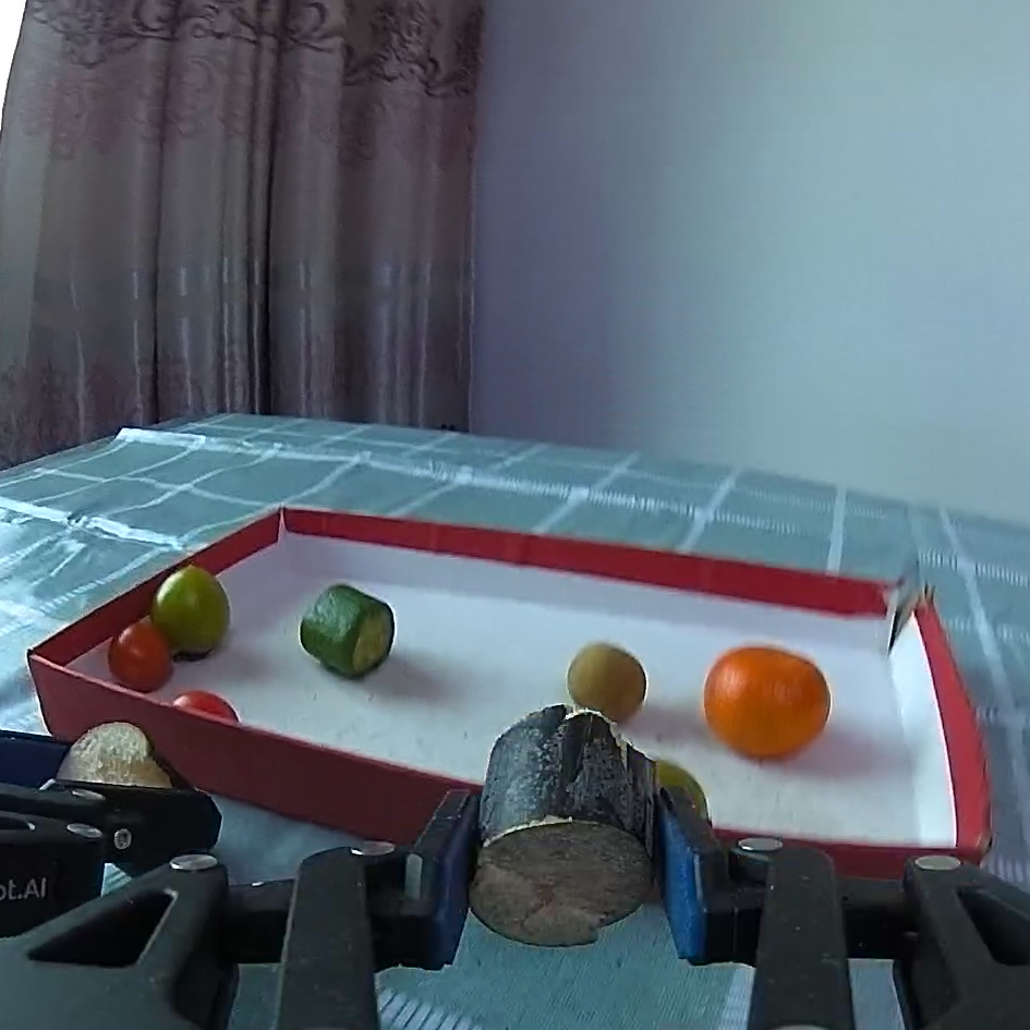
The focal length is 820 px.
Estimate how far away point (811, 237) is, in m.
1.045
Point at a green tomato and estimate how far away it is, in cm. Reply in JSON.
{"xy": [189, 613], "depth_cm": 30.4}
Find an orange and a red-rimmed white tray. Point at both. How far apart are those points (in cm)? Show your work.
Orange: at (764, 702), depth ≈ 27.0 cm
Red-rimmed white tray: at (492, 608), depth ≈ 38.0 cm
Gap across the image ≈ 10.7 cm
Depth gap = 38.0 - 27.0 = 11.0 cm
Distance = √(gap across the image² + depth gap²) = √(10.7² + 11.0²) = 15.3 cm
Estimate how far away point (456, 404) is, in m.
1.474
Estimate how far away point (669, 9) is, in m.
1.024
